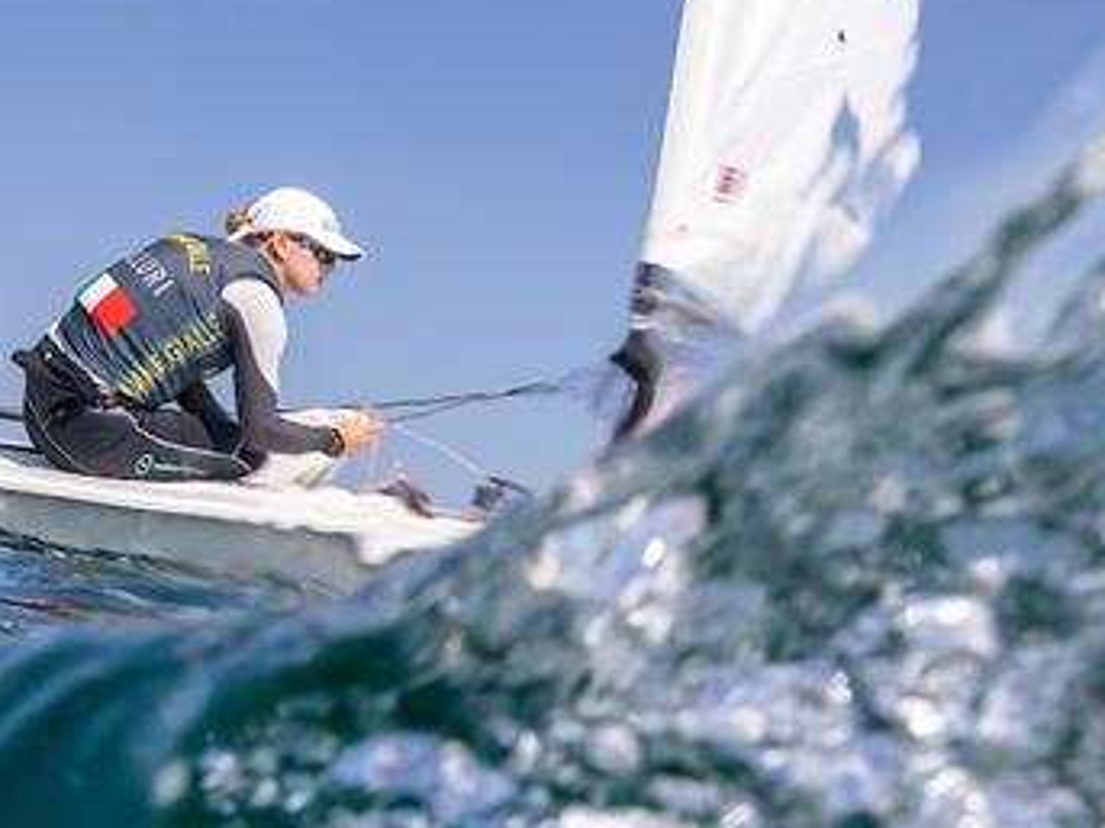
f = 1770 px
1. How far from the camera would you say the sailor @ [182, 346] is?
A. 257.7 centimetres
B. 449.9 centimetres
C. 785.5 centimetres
B. 449.9 centimetres
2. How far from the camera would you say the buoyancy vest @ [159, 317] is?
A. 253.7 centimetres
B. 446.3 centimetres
B. 446.3 centimetres
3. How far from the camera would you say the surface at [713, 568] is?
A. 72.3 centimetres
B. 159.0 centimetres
B. 159.0 centimetres
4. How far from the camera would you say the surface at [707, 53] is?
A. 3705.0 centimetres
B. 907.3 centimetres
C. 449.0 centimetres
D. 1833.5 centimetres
C. 449.0 centimetres
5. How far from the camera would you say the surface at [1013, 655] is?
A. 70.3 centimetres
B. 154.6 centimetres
B. 154.6 centimetres
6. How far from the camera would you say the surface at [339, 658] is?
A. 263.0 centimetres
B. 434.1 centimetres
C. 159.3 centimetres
C. 159.3 centimetres
